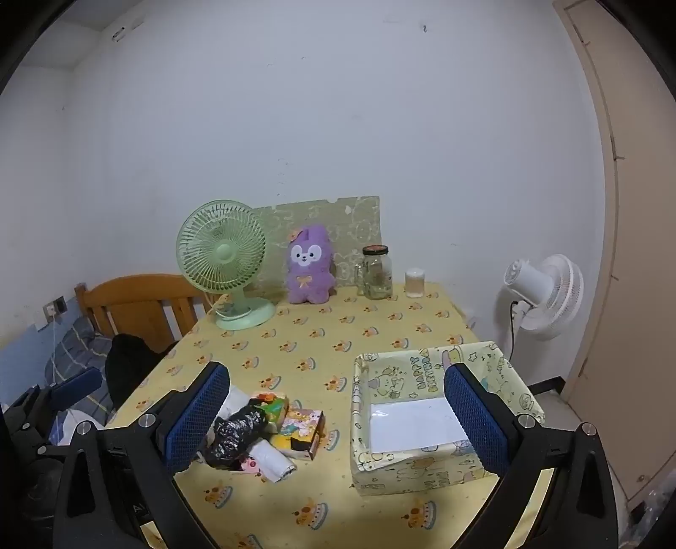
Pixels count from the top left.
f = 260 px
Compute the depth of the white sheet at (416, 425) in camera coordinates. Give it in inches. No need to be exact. It's about 12 in away.
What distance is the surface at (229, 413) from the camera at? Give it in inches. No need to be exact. Its depth is about 12 in.
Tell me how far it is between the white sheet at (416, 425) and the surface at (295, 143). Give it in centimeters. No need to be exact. approx 75 cm
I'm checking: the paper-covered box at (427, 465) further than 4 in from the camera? yes
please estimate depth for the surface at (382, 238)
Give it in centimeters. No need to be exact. It's 77 cm away.
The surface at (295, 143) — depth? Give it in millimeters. Estimated at 672 mm.
